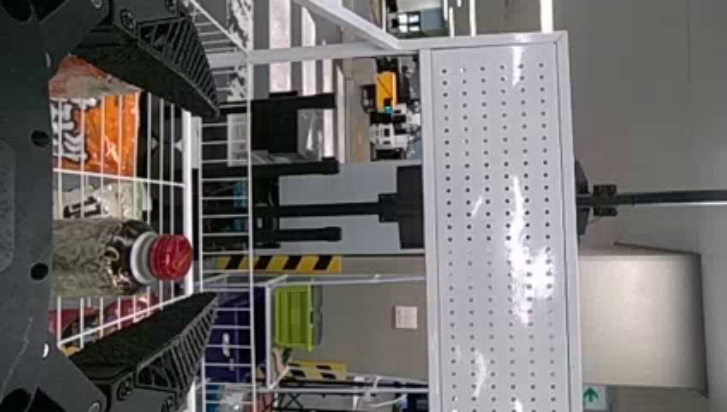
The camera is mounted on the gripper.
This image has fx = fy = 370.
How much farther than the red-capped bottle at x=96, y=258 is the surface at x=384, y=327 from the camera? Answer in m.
Roughly 1.84m.
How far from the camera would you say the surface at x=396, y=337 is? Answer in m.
I'd estimate 2.11m.
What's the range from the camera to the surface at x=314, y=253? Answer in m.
Approximately 2.27m.
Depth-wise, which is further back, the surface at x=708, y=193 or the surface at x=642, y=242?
That's the surface at x=642, y=242.
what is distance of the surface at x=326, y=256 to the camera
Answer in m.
Its depth is about 2.22m.
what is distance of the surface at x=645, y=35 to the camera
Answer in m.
Approximately 2.23m.
